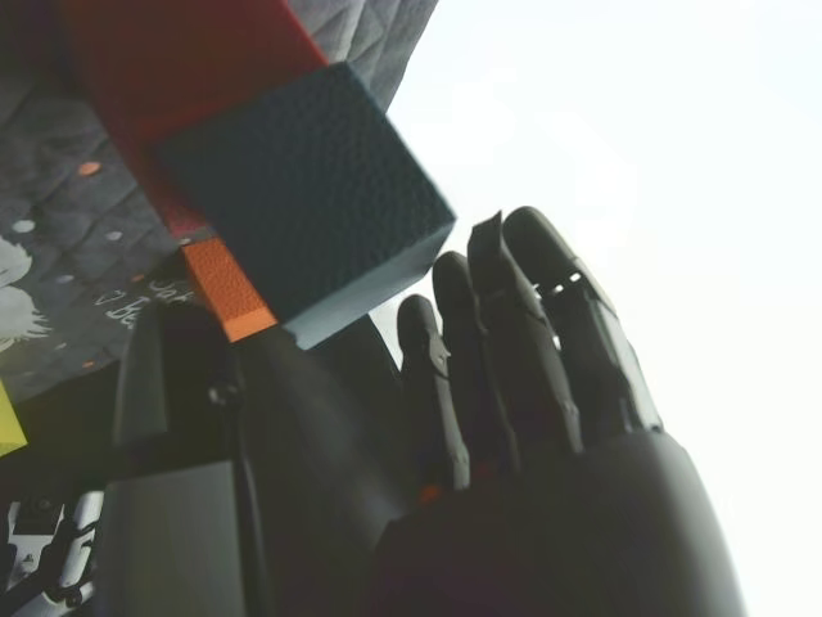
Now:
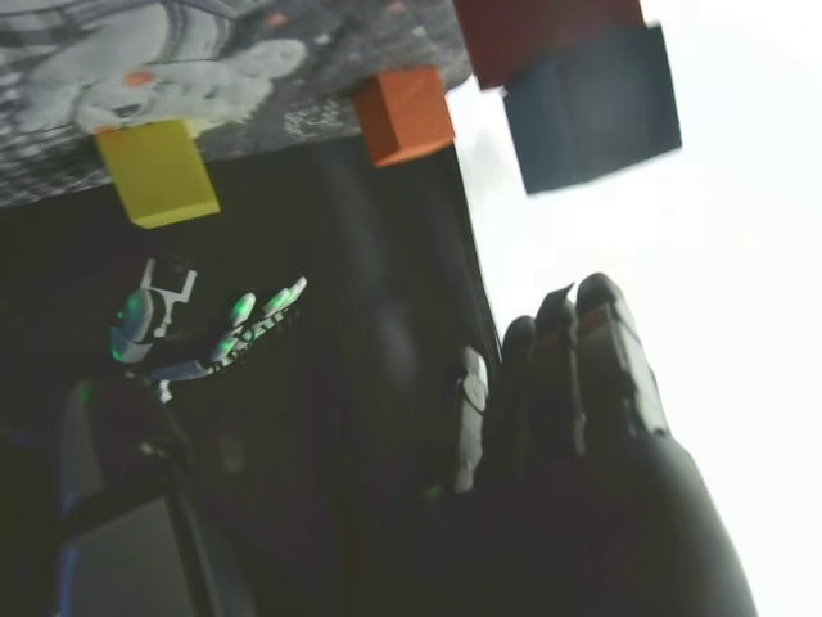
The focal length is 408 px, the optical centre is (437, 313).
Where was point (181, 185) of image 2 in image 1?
out of view
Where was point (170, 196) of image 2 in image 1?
out of view
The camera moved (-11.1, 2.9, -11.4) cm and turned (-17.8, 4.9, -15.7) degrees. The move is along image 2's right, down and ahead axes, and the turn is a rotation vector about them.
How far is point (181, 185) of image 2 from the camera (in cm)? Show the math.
In image 1: out of view, so can't triangulate
Estimated depth ≈ 29.2 cm
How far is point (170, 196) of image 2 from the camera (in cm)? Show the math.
In image 1: out of view, so can't triangulate
Estimated depth ≈ 29.0 cm
